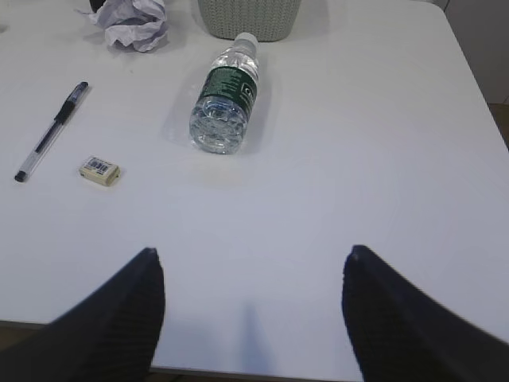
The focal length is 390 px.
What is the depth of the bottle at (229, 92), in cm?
42.8
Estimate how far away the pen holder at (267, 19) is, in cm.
54.4
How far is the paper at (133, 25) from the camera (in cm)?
49.3
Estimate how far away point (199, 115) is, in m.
0.40
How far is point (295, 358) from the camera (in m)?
0.31
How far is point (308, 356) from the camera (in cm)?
30.6
